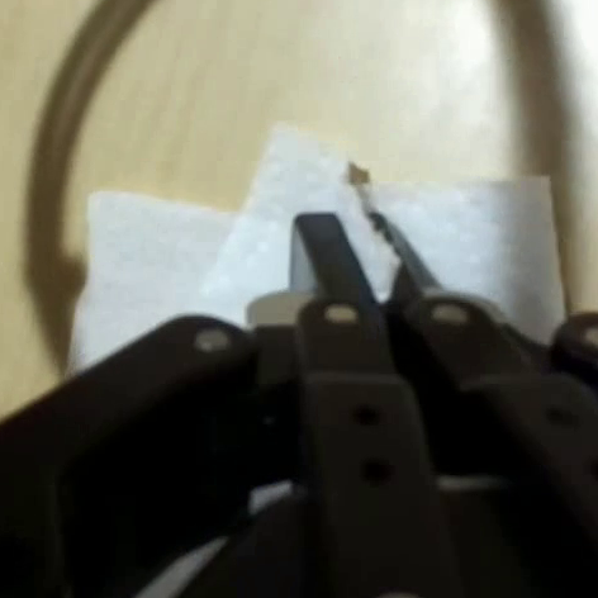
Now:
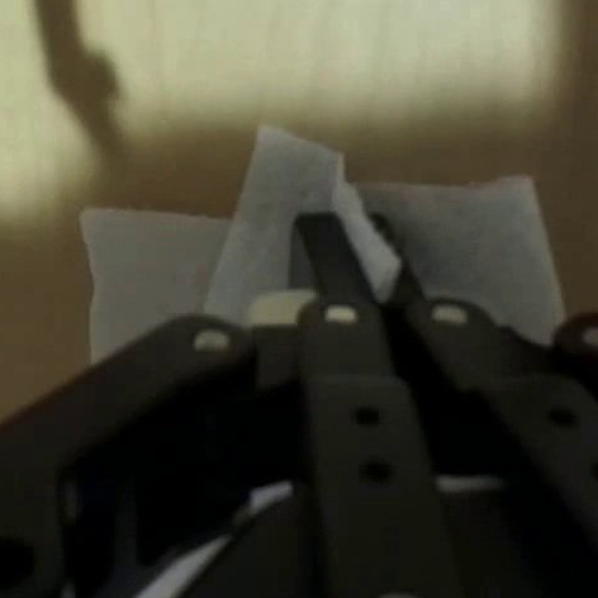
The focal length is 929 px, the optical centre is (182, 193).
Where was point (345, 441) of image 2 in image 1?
on the gripper
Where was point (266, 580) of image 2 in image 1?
on the gripper
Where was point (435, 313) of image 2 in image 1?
on the gripper
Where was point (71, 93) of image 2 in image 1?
out of view
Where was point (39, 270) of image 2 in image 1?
out of view
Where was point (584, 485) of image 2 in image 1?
on the gripper
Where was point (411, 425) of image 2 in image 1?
on the gripper
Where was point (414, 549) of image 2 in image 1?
on the gripper
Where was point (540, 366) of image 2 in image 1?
on the gripper
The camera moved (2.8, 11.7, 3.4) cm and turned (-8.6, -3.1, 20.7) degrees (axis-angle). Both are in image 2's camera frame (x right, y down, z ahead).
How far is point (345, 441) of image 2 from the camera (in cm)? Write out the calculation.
In image 1: it moves with the camera, so can't triangulate
Depth by eye ≈ 9.4 cm
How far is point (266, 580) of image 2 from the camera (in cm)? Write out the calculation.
In image 1: it moves with the camera, so can't triangulate
Depth by eye ≈ 8.4 cm
